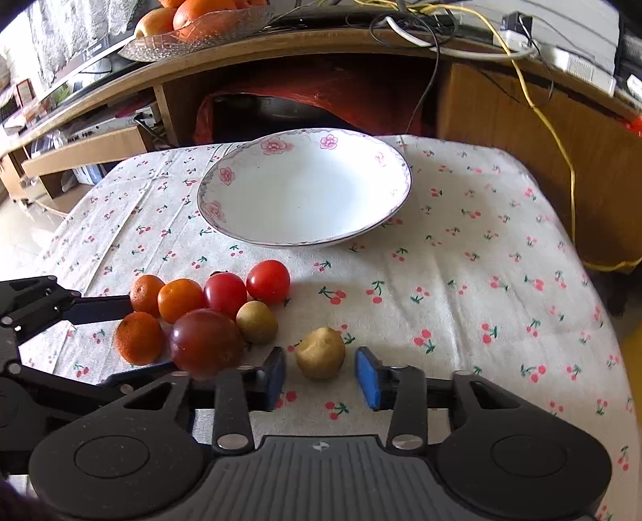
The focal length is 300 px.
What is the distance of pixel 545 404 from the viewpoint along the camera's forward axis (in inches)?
5.22

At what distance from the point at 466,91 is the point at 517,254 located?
20.8 cm

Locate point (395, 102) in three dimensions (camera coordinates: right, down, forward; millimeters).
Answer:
(119, -302, 426)

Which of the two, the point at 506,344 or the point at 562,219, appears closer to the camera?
the point at 506,344

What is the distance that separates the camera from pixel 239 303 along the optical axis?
182 millimetres

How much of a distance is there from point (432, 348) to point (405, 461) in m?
0.129

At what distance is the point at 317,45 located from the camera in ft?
0.849

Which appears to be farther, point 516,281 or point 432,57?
point 432,57

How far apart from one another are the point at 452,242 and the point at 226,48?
0.334 m

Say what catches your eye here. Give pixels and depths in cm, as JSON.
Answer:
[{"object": "white flowered bowl", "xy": [305, 186], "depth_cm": 27.1}, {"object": "small yellow-brown fruit", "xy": [320, 353], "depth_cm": 15.2}, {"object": "cherry-print table", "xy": [462, 281], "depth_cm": 19.7}]

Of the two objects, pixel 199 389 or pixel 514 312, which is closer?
pixel 199 389

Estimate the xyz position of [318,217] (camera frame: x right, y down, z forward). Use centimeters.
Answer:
(-0.5, -5.4, 24.2)

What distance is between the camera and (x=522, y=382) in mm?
145

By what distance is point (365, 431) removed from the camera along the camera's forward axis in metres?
0.143

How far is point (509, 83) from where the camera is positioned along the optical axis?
22.8cm

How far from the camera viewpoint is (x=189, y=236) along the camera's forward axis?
0.246 metres

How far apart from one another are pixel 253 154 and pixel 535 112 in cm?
33.6

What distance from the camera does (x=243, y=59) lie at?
0.923 feet
